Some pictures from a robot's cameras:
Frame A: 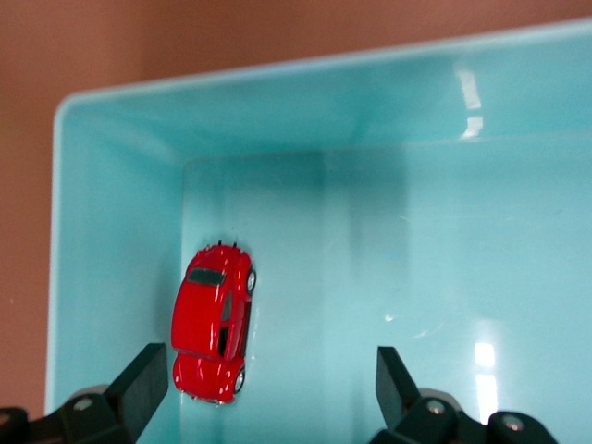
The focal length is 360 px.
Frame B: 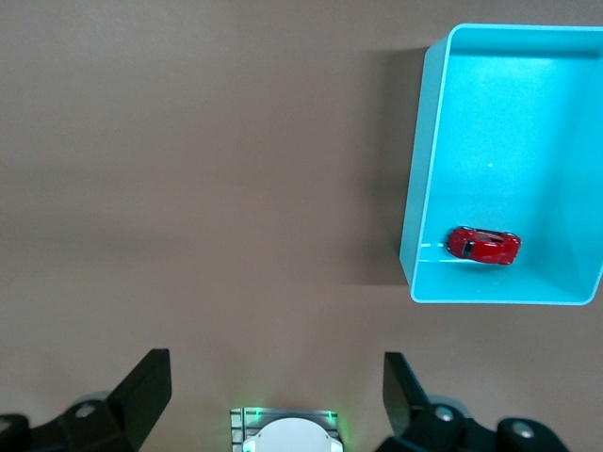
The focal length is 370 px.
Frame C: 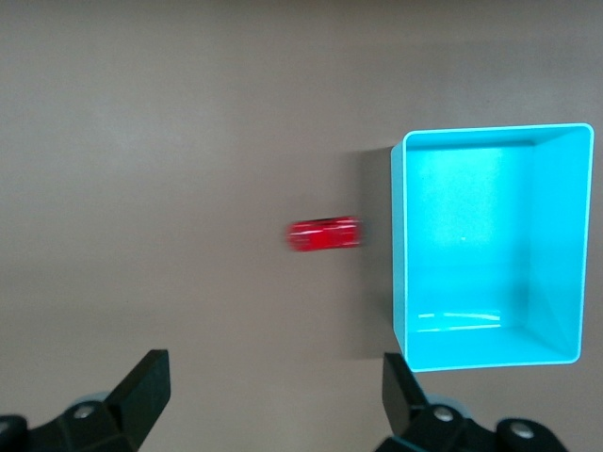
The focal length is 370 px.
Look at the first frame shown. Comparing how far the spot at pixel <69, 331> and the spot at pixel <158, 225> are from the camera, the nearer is the spot at pixel <69, 331>.
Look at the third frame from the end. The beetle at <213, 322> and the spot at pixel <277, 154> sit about 0.12 m from each other.
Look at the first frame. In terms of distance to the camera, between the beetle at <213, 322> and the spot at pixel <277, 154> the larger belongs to the spot at pixel <277, 154>.
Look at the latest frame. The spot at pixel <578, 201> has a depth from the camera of 0.47 m.
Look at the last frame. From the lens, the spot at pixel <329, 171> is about 0.55 m away.
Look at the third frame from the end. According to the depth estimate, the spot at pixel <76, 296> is 0.19 m from the camera.
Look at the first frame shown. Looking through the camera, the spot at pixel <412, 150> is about 0.24 m away.
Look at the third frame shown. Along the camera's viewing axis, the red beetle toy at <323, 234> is 0.56 m out.
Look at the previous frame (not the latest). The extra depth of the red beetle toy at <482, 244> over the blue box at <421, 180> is 0.07 m.
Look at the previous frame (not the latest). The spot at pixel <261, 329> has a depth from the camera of 0.59 m.
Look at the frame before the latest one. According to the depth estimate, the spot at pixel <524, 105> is 0.48 m from the camera.
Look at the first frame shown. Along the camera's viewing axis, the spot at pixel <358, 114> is 0.19 m out.
